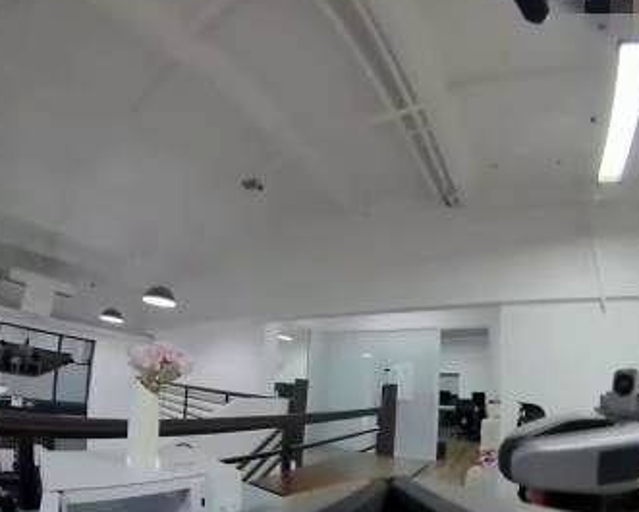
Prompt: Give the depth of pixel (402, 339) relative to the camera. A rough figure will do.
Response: 194 inches

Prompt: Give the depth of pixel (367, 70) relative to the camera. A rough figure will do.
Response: 82 inches

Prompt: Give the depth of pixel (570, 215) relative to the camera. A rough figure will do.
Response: 97 inches

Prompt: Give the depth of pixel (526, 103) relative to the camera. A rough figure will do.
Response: 79 inches

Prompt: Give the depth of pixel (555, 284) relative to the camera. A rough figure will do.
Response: 90 inches

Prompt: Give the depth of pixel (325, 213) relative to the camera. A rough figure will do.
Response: 167 inches

